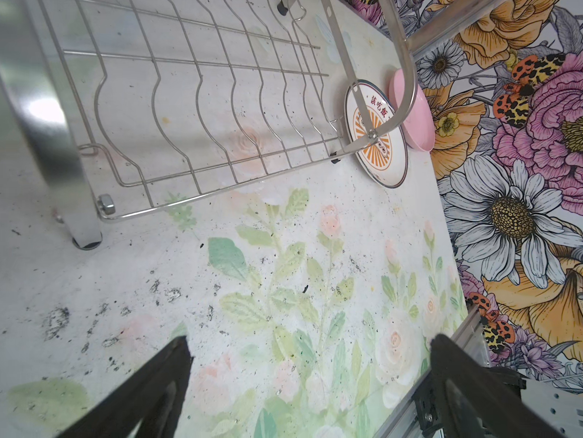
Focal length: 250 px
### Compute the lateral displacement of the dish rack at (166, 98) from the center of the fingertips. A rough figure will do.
5 inches to the left.

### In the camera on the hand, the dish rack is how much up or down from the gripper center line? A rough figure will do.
3 inches up.

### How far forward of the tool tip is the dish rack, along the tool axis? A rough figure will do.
Approximately 8 inches.

